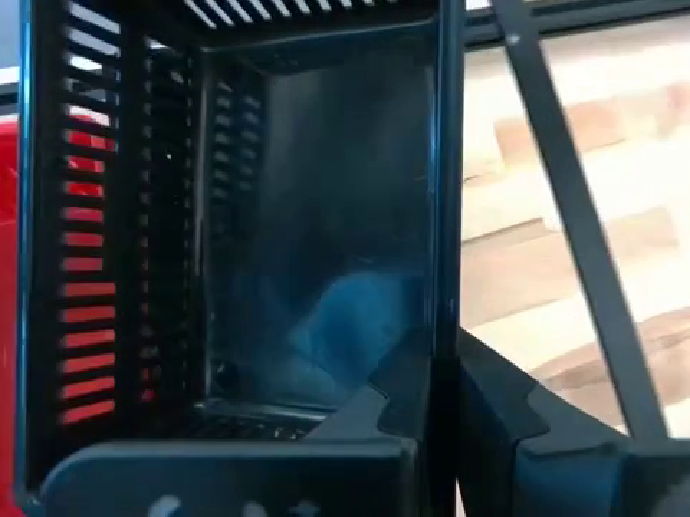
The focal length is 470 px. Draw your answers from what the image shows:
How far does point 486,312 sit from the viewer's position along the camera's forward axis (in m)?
0.320

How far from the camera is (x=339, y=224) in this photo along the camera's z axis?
16.6cm

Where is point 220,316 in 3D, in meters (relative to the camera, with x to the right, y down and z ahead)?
(-0.045, 0.022, 0.177)

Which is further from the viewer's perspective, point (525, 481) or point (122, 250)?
point (122, 250)

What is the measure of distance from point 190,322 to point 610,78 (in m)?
0.359

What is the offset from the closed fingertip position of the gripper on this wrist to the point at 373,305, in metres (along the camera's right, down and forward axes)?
(-0.012, -0.004, 0.053)

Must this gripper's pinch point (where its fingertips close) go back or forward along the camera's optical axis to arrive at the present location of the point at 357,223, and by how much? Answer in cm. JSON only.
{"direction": "forward", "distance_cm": 5.6}

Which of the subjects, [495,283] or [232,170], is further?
[495,283]

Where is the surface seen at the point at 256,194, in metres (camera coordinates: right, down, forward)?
(-0.032, -0.023, 0.176)

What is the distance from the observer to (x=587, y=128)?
0.341 meters

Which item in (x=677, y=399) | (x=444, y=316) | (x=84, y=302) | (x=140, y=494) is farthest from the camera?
(x=677, y=399)

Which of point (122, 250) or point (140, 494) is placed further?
point (122, 250)

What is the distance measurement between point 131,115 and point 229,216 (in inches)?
1.77

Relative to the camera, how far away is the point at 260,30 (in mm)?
176

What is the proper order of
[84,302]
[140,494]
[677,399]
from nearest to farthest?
[140,494] → [84,302] → [677,399]

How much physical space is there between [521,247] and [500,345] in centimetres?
7.2

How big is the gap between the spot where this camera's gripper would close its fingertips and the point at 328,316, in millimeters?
64

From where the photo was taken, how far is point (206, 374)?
0.177m

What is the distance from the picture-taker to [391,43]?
16.3 centimetres

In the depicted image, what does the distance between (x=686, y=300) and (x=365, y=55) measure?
0.310m

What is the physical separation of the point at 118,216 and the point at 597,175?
322 mm

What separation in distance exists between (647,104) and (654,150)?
0.039 meters

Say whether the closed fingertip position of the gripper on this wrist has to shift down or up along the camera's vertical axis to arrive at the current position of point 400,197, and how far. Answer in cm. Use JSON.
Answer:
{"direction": "up", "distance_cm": 4.1}

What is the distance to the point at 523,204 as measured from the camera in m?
0.333

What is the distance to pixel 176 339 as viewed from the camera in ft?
0.562

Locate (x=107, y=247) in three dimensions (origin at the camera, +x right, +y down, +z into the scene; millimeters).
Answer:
(-72, -3, 150)

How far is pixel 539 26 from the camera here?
1.126 feet
